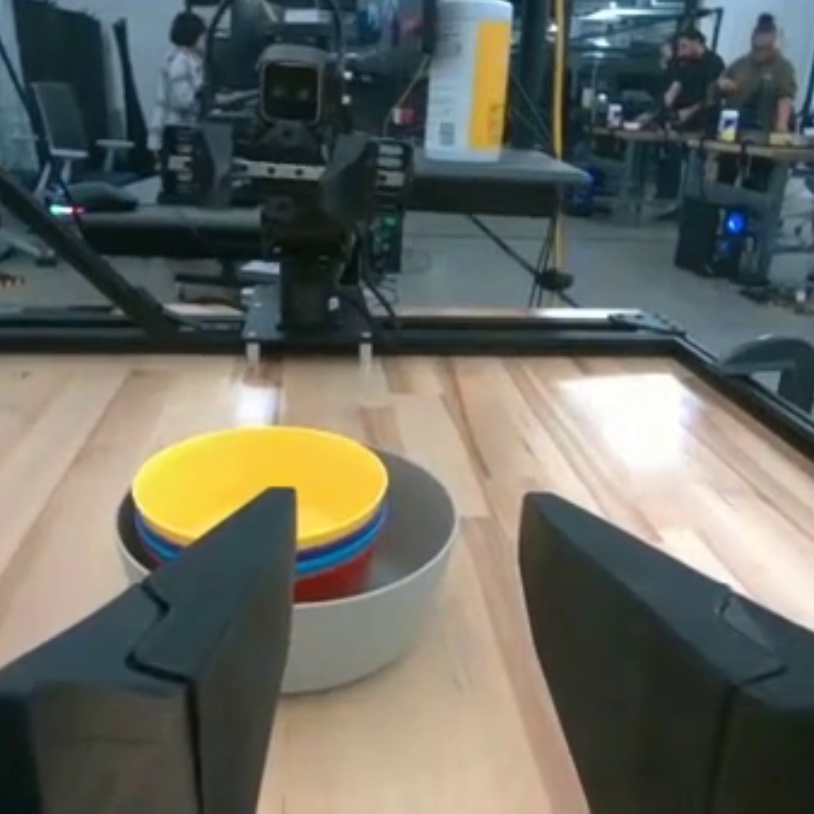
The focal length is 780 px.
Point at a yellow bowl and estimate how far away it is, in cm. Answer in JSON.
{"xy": [203, 475], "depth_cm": 38.2}
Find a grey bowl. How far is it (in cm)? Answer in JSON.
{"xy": [352, 632], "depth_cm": 30.6}
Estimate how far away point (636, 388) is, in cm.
70.2
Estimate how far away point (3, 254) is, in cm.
355.2
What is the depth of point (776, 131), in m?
4.176
